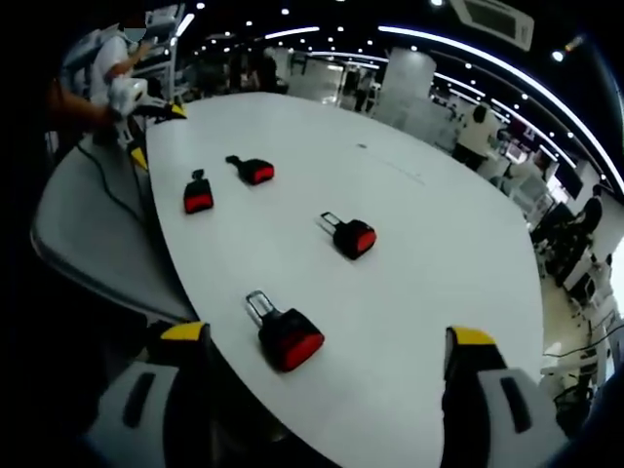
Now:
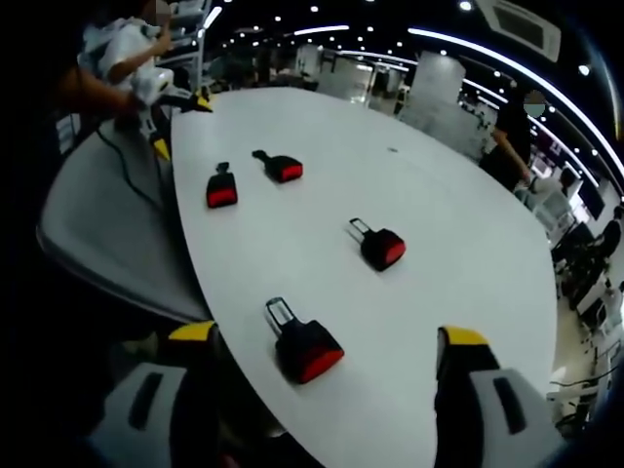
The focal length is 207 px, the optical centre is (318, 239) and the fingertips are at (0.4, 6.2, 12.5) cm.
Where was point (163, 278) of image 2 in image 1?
[149, 281]
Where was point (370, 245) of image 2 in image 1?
[341, 236]
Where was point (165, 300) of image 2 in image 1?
[153, 302]
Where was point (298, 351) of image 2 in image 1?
[279, 339]
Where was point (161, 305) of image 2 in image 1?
[149, 306]
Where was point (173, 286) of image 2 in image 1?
[158, 288]
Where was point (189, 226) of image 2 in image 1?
[169, 232]
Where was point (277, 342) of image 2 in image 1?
[259, 333]
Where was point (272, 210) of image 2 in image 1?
[246, 211]
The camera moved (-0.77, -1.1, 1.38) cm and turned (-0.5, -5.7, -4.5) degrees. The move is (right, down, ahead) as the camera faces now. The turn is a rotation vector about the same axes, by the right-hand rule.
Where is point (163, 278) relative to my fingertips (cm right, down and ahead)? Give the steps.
Same point in image 1: (149, 281)
Lens distortion: too large to triangulate
Depth ≈ 16.1 cm
Right of the camera ≈ -15.5 cm
Down from the camera ≈ 3.9 cm
From the fingertips = (right, down, depth) − fingertips = (-15.5, 3.9, 16.1) − (0.4, 6.2, 12.5) = (-15.9, -2.3, 3.6) cm
Would the fingertips close on that exact spot? no
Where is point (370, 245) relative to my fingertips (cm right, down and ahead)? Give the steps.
Same point in image 1: (341, 236)
Lens distortion: small
Without the rotation = (341, 236) rotated by (0.5, 5.7, 4.5) degrees = (362, 237)
Shift in x = 362 − 370 = -8 px, too small to triangulate
Depth ≈ 26.3 cm
Right of the camera = (x − centre x) × depth / focal length = (370 − 318) × 26.3 / 207 = 6.6 cm
Down from the camera = (y − centre y) × depth / focal length = (245 − 239) × 26.3 / 207 = 0.8 cm
From the fingertips = (right, down, depth) − fingertips = (6.6, 0.8, 26.3) − (0.4, 6.2, 12.5) = (6.2, -5.4, 13.8) cm
Would the fingertips close on that exact spot? no
